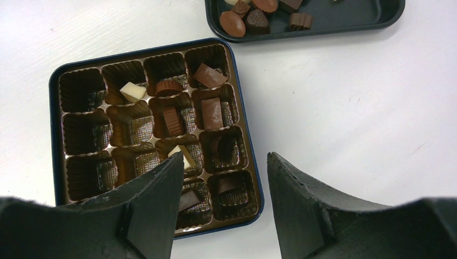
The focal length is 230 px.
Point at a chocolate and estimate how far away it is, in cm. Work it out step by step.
Location: (257, 25)
Opposite edges: (245, 24), (267, 20)
Apparent size = √((267 - 245)² + (24 - 20)²) = 22 px
Physical size ≈ 2.7 cm
Distance = focal length · physical size / apparent size = 230 · 2.7 / 22 = 28.2 cm
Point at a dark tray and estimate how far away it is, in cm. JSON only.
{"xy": [343, 15], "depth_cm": 29.8}
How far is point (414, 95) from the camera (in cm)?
28.1
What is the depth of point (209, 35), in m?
0.293
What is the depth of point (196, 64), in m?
0.254
